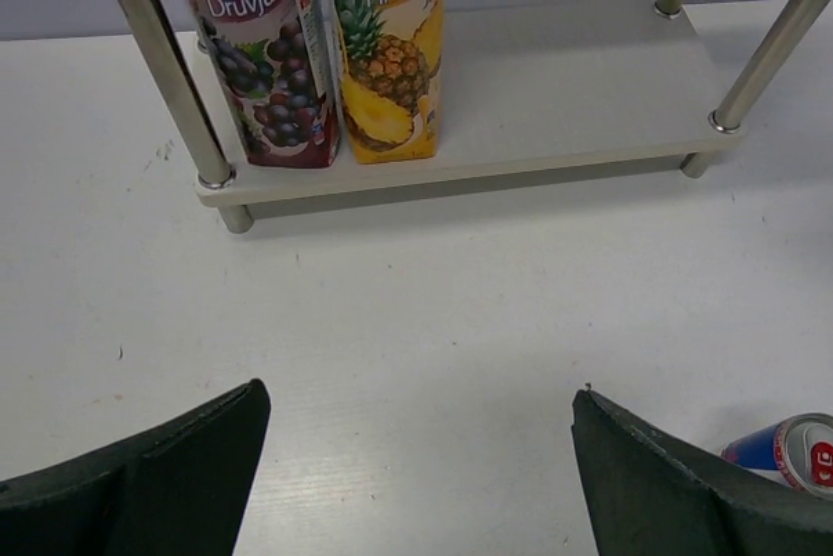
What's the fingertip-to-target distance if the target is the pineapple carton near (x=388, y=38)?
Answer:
The gap is 29 centimeters.
